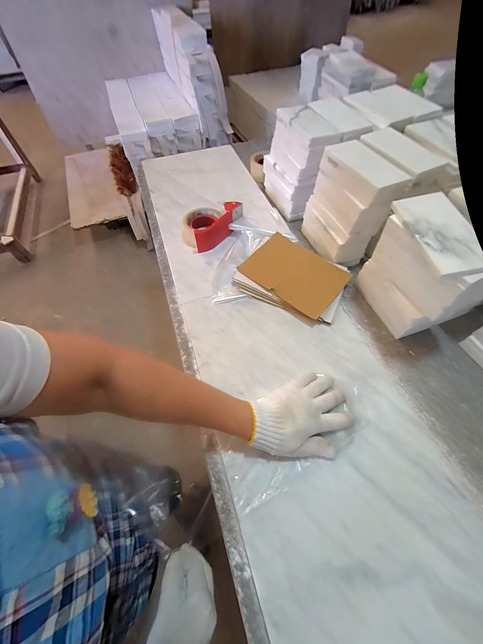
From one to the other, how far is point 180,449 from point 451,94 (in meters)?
1.55

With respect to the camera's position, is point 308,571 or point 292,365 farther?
point 292,365

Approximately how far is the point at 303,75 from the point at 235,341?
2560 millimetres

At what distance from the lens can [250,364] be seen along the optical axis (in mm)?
463

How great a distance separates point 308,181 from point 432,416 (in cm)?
53.9

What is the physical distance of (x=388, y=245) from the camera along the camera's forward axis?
43.6 centimetres

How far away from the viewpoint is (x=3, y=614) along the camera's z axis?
0.14m

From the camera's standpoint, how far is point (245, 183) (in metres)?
0.77

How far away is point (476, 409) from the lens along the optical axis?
0.43 metres

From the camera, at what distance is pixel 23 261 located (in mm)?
1833

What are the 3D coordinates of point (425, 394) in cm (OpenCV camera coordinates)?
(31.7, 12.4, 44.5)

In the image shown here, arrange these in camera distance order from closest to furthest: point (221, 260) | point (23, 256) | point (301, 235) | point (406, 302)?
1. point (406, 302)
2. point (221, 260)
3. point (301, 235)
4. point (23, 256)

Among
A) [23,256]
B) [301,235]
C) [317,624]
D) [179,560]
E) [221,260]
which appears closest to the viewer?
[317,624]

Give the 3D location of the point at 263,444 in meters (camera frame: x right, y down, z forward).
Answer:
(0.030, 0.169, 0.356)

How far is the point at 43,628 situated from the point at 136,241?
1870 mm

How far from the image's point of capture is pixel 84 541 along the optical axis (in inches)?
7.47

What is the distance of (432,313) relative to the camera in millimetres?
399

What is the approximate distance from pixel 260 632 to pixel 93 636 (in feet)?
0.72

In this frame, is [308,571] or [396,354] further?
[396,354]

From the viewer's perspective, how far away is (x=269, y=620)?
29.5cm

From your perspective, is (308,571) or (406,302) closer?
(308,571)

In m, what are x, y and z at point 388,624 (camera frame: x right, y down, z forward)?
(0.167, 0.343, 0.293)

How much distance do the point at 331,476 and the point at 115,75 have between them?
8.968 ft
